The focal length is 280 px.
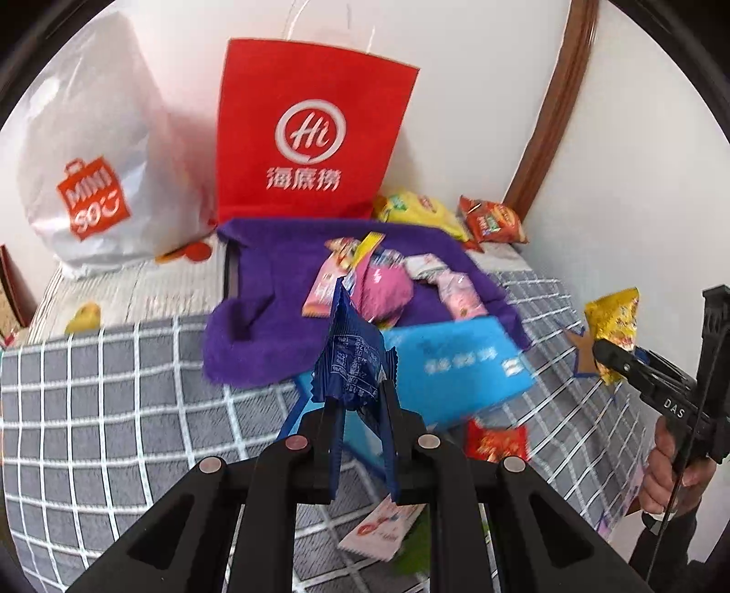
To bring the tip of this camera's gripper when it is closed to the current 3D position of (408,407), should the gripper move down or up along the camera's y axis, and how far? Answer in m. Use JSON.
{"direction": "down", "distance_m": 0.026}

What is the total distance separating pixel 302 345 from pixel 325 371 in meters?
0.114

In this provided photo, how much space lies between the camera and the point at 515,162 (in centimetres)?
57.1

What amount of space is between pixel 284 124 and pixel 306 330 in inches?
9.44

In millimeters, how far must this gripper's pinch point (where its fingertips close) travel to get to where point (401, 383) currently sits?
67

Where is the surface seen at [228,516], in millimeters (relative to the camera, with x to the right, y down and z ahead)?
(-35, 53, 54)

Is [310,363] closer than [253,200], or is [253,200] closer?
[310,363]

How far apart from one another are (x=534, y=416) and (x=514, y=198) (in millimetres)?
607

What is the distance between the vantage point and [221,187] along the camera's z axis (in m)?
0.294

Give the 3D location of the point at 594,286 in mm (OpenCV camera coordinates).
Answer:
(552, -72, 487)

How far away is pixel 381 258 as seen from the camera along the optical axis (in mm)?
247

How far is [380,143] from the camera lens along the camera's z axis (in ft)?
1.039

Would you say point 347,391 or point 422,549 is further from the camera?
point 422,549

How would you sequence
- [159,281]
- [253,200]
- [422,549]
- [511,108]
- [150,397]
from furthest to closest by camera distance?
[511,108], [253,200], [159,281], [150,397], [422,549]

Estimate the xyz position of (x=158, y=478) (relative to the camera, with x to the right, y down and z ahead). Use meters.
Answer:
(-0.149, 0.119, 0.141)

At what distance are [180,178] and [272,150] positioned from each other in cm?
11.9

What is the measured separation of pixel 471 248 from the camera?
19.90 inches

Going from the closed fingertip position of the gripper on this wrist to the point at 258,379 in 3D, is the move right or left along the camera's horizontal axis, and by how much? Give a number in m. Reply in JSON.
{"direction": "left", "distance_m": 0.080}

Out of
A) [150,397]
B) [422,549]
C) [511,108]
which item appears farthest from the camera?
[511,108]

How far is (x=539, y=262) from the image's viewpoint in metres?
0.633

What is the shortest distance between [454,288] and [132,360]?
1.224ft

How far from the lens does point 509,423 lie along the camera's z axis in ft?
0.821

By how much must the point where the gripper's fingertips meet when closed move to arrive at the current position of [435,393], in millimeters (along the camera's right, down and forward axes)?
(54, 20, 61)

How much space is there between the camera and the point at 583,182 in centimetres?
45.4

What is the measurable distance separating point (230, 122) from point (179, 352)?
252 millimetres

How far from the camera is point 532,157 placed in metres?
0.535

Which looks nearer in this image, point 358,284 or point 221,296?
point 358,284
